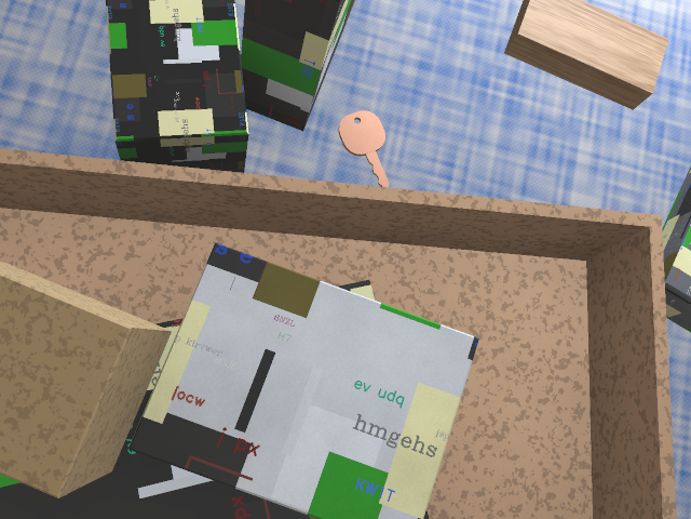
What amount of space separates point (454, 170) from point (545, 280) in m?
0.083

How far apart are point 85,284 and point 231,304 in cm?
10.5

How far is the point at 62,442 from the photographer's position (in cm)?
31.2

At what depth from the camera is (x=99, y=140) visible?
45.3cm

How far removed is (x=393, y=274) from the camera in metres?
0.458

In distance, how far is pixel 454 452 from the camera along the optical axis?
440 mm

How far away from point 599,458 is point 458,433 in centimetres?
7.7

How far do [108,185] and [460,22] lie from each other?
0.244m

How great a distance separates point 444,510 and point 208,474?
0.144 m

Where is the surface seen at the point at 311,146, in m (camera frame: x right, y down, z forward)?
(-0.019, -0.064, 0.472)

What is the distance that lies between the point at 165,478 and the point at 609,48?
349 mm

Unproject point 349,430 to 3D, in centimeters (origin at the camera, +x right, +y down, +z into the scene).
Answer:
(0.2, 7.4, 35.7)

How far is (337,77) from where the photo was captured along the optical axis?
48.4cm

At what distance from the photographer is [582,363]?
18.24 inches

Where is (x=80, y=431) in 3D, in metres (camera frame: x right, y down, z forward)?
(-0.100, 0.065, 0.313)

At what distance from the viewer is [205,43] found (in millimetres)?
401

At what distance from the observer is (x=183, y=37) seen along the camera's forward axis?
0.400m

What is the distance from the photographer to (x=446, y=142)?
19.12 inches
